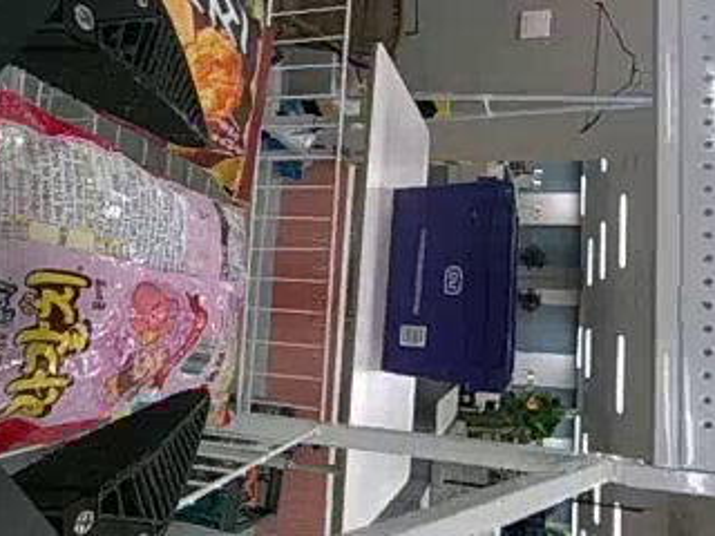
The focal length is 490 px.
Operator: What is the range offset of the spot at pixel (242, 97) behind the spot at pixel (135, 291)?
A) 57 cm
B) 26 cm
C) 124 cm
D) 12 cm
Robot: D
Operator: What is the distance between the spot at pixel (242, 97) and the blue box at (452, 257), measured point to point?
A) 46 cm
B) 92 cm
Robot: B
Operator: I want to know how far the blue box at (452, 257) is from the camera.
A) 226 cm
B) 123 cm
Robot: B
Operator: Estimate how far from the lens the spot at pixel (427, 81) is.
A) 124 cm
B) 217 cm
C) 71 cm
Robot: B
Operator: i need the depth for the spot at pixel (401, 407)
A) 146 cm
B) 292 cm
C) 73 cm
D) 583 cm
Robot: A
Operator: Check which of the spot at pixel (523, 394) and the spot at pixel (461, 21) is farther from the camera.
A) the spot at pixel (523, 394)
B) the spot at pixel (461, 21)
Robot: A
